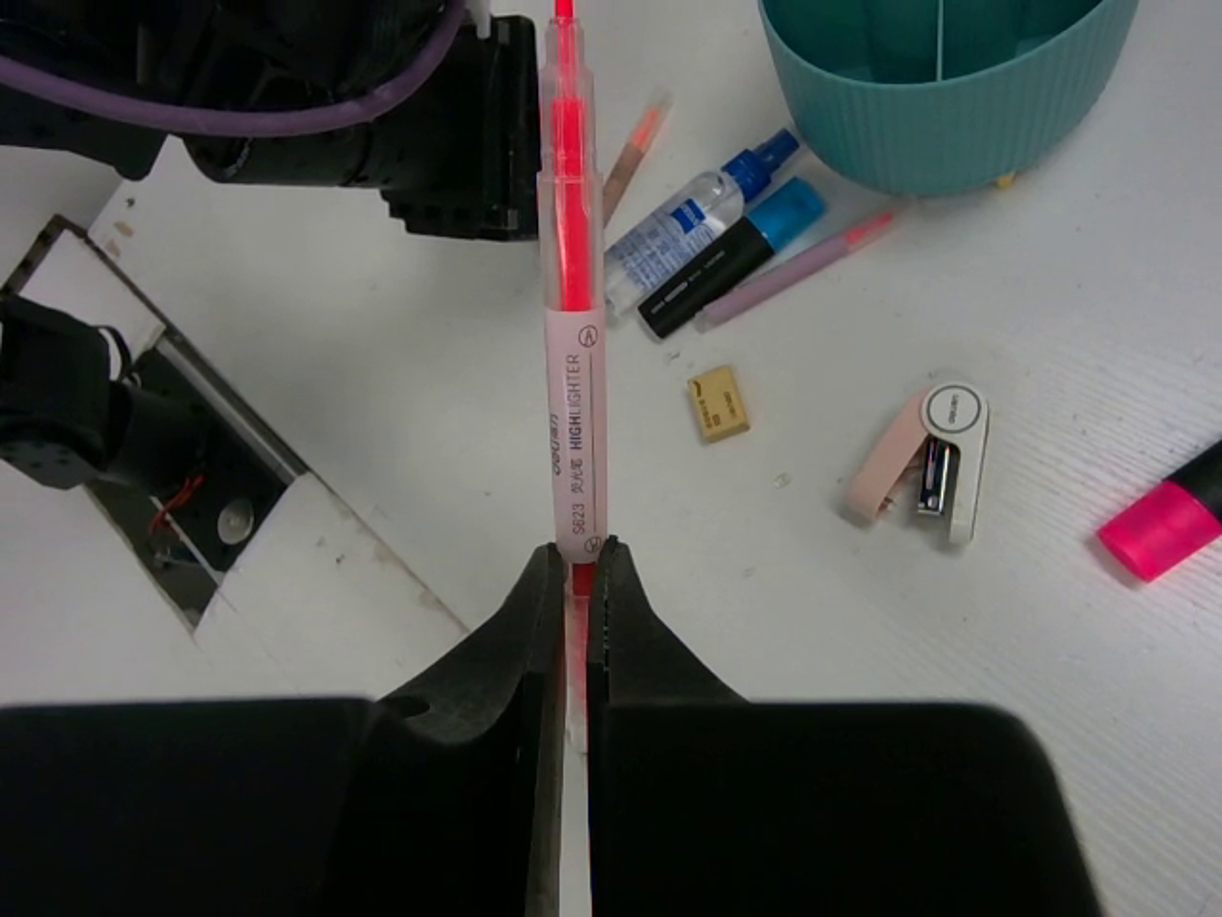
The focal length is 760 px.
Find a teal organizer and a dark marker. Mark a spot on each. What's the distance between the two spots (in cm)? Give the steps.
Teal organizer: at (919, 96), depth ~ 28.0 cm
Dark marker: at (787, 214), depth ~ 37.6 cm
Offset in the image plane ~ 3.0 cm
Depth offset = 37.6 - 28.0 = 9.6 cm
Straight-line distance = sqrt(offset in the image plane**2 + depth offset**2) = sqrt(3.0**2 + 9.6**2) = 10.1 cm
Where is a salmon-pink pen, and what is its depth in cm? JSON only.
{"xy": [569, 186], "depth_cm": 11.1}
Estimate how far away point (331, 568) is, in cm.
44.8
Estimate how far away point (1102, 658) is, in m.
0.29
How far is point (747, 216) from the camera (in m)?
0.38
